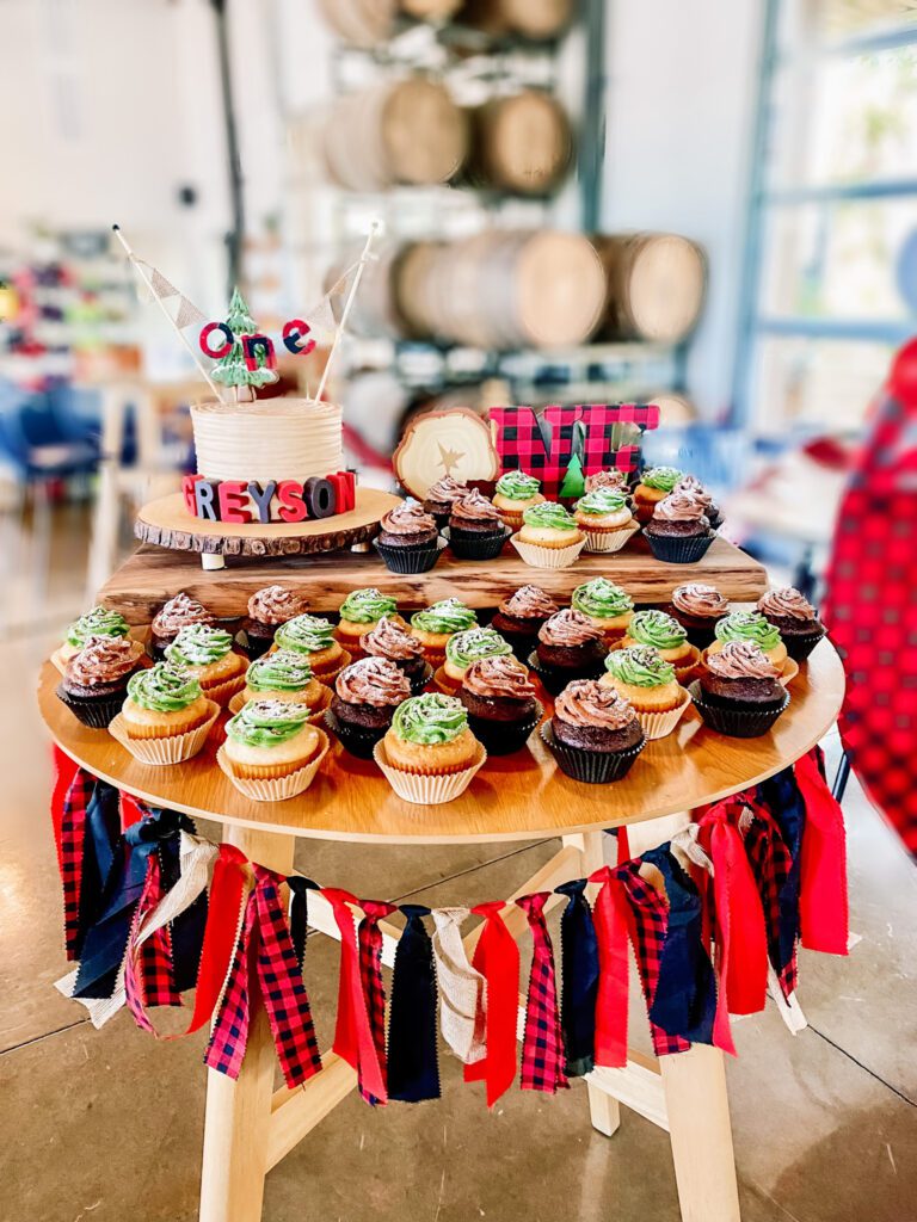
[INFO] camera depth of the wood slice cake stand at (260, 537): 0.998 m
[INFO] nearer the camera, the white cupcake liner at (425, 782) or the red ribbon streamer at (820, 864): the white cupcake liner
[INFO] depth of the spot at (108, 110): 1.285 m
[INFO] deeper of the spot at (599, 537) and the spot at (235, 1025): the spot at (599, 537)
[INFO] Euclidean distance the wood slice cake stand at (260, 537) to the buffalo plaid ribbon streamer at (270, 987): 0.371 m
